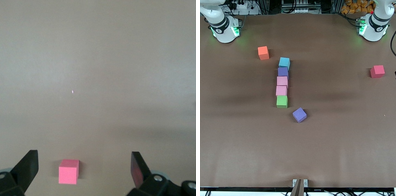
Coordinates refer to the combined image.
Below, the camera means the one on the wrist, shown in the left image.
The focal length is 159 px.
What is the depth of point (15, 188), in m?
0.086
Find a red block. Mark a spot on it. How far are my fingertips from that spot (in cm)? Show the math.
Where the fingertips would meet: at (84, 159), depth ≈ 16.4 cm
Red block: at (69, 171), depth ≈ 52.9 cm
Forward = object depth - fingertip depth = 52.9 - 16.4 = 36.5 cm
Right of the fingertips ≈ -7.6 cm
Down from the fingertips ≈ 17.9 cm
Straight-line distance = √(forward² + right² + down²) = √(36.5² + (-7.6)² + 17.9²) = 41.4 cm
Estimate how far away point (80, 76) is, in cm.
55.9
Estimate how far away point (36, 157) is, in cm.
14.7
